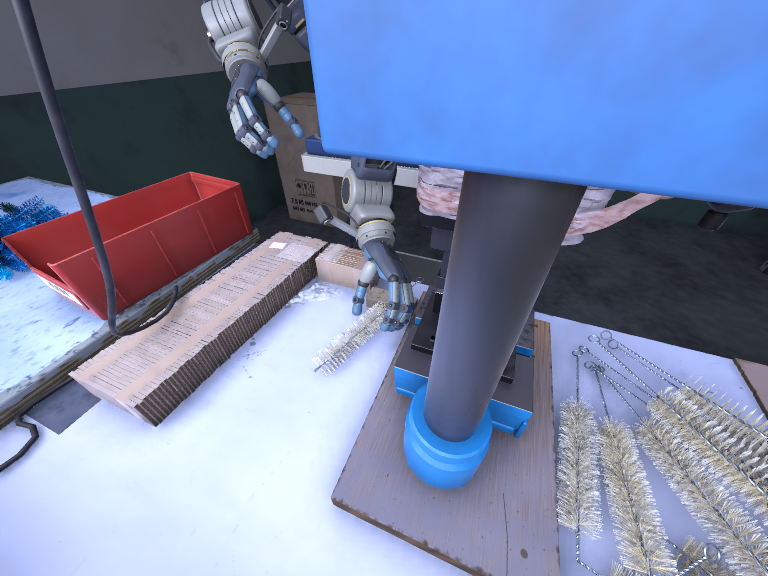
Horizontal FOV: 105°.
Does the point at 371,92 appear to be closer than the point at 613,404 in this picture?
Yes

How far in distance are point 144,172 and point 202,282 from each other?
4.687 feet

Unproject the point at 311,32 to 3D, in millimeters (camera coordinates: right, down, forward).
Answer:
(-21, -73, 84)

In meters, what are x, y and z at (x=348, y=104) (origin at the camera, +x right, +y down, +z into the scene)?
(-0.011, -0.057, 0.092)

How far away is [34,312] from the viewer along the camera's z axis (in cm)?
46.6

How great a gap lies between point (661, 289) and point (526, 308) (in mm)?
2166

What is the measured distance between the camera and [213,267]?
58.5cm

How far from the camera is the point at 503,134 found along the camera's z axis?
0.081 m

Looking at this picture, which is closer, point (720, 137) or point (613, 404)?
point (720, 137)

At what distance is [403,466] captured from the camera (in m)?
0.303

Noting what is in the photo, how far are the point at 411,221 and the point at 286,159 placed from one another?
100.1cm

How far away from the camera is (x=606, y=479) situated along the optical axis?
0.954 ft

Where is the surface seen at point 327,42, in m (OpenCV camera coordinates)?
(-0.016, -0.070, 0.084)

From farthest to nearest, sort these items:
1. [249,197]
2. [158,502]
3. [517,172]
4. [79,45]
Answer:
[249,197]
[79,45]
[158,502]
[517,172]

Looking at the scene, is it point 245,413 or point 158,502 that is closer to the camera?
point 158,502

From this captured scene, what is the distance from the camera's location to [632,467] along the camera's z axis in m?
0.301

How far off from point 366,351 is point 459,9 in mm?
410

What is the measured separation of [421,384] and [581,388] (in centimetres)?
23.4

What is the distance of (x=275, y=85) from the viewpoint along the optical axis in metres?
2.185

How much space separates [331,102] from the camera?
9.3cm

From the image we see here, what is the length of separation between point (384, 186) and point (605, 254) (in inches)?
82.23

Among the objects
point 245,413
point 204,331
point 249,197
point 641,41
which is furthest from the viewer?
point 249,197

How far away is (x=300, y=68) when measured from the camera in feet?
7.812
